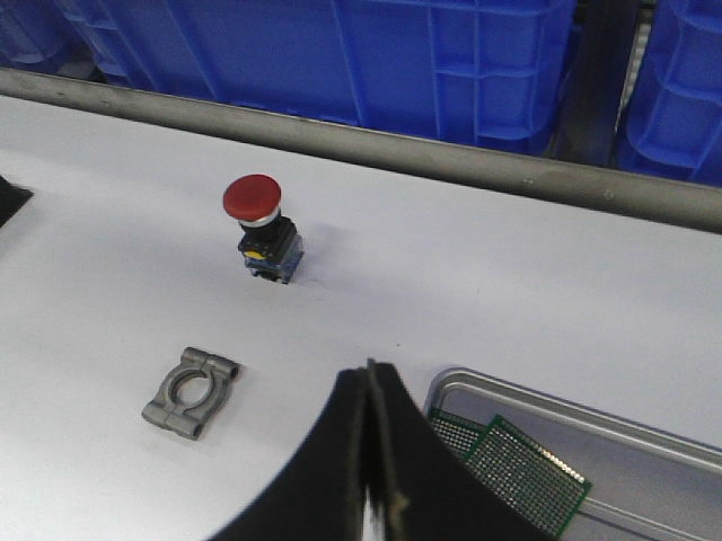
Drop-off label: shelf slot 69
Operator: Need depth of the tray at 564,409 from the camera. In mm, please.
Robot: approximately 322 mm
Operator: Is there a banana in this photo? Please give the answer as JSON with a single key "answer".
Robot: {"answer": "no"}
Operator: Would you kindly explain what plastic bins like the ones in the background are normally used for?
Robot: They are normally used for storing, sorting and carrying parts or other items.
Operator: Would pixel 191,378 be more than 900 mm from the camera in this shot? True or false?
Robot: false
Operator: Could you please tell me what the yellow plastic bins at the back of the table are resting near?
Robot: The plastic bins at the back are actually blue, and they are near a grey metal rail.
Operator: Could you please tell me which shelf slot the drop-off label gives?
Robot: Shelf slot 69
